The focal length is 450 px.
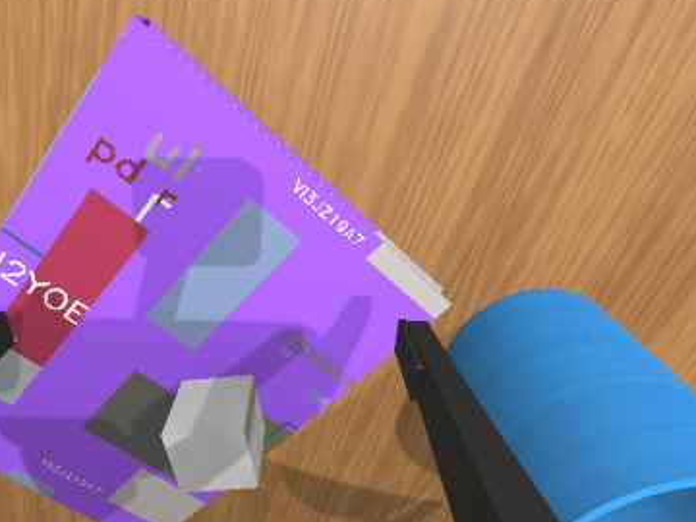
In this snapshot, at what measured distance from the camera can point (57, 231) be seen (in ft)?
0.488

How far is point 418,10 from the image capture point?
0.471ft

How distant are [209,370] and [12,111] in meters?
0.117

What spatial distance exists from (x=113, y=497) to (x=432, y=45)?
0.787 feet

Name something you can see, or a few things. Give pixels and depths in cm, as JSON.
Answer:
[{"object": "mug", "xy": [629, 447], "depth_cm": 11.9}, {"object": "book", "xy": [167, 290], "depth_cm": 16.2}, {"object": "cube", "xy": [215, 434], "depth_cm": 15.3}]

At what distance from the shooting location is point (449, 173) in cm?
16.6

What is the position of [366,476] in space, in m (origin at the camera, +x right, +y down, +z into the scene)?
(0.009, 0.111, 0.229)

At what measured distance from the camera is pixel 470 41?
0.487 feet

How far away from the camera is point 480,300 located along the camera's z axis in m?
0.189

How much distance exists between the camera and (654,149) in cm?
16.8

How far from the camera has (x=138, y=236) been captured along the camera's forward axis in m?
0.152

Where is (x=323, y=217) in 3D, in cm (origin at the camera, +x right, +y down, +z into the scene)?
(-0.9, -1.5, 15.5)

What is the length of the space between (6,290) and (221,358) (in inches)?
3.32

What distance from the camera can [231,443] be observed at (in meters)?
0.156
